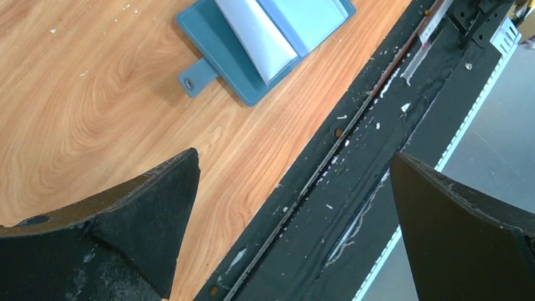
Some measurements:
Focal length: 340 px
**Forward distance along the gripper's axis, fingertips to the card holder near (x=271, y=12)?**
7.9 inches from the fingertips.

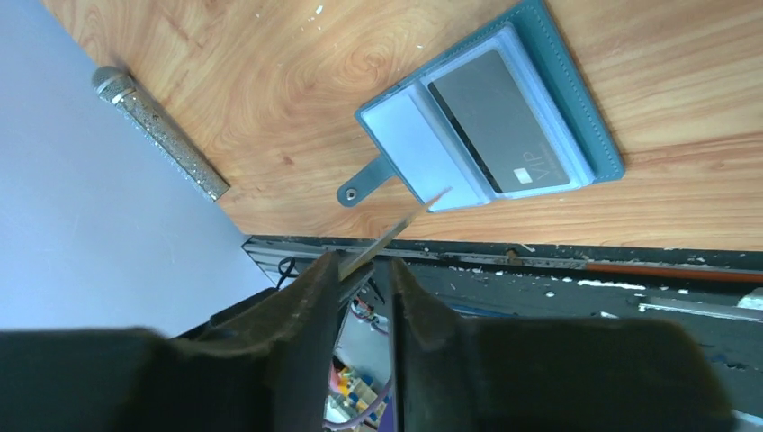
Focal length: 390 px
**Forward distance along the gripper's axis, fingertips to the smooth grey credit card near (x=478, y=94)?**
4.1 inches from the fingertips.

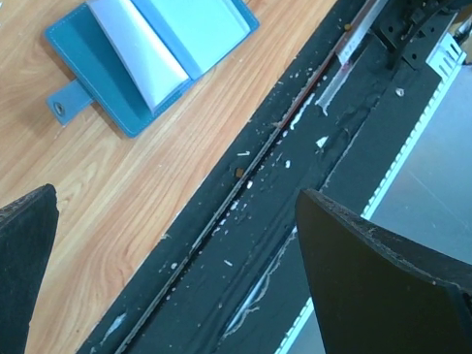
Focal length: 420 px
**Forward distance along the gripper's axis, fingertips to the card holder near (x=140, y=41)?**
7.5 inches from the fingertips.

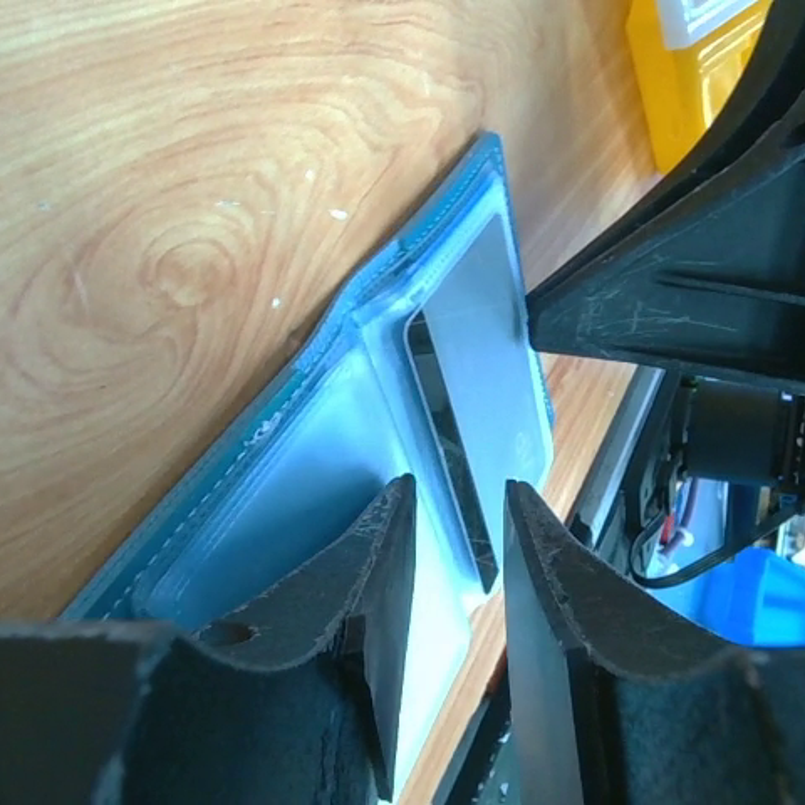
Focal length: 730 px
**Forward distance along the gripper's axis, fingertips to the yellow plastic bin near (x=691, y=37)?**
7.1 inches from the fingertips.

